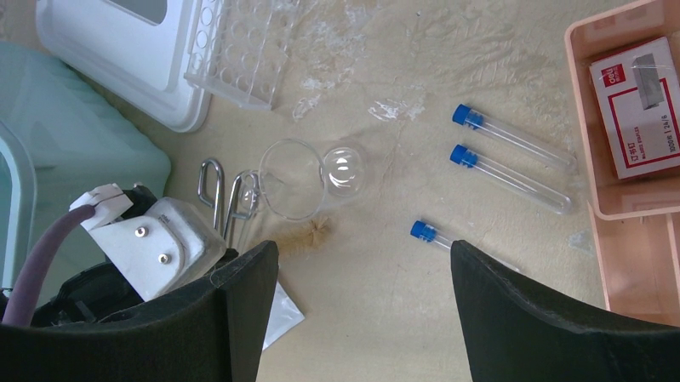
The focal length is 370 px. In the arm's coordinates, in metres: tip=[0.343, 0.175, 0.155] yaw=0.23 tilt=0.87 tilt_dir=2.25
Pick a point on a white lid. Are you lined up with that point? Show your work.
White lid: pixel (123, 48)
Where the gripper would land, going straight down: (453, 206)
Offset right in the picture ≈ -0.345 m
Offset up in the picture ≈ 0.152 m
Picture right, in the arm's axes = (cos(yaw), sin(yaw)) = (cos(0.23), sin(0.23)) = (0.974, 0.228)
Picture up, in the arm's axes = (-sin(yaw), cos(yaw)) = (-0.228, 0.974)
Move = offset right × picture right + offset up × picture up = -0.345 × (0.974, 0.228) + 0.152 × (-0.228, 0.974) = (-0.371, 0.069) m
Target = tip + move = (0.343, 0.175) + (-0.371, 0.069) = (-0.028, 0.244) m
Length of the move = √((-0.371)² + 0.069²) = 0.377 m
Lined up (within 0.02 m)? 0.377 ≥ 0.02, so no
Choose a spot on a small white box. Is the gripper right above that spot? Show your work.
Small white box: pixel (637, 88)
Where the gripper would land, going straight down: (453, 206)
Offset right in the picture ≈ 0.105 m
Offset up in the picture ≈ 0.073 m
Picture right, in the arm's axes = (cos(yaw), sin(yaw)) = (cos(0.23), sin(0.23)) = (0.974, 0.228)
Picture up, in the arm's axes = (-sin(yaw), cos(yaw)) = (-0.228, 0.974)
Move = offset right × picture right + offset up × picture up = 0.105 × (0.974, 0.228) + 0.073 × (-0.228, 0.974) = (0.086, 0.095) m
Target = tip + move = (0.343, 0.175) + (0.086, 0.095) = (0.429, 0.270) m
Length of the move = √(0.086² + 0.095²) = 0.128 m
Lined up (within 0.02 m)? 0.128 ≥ 0.02, so no
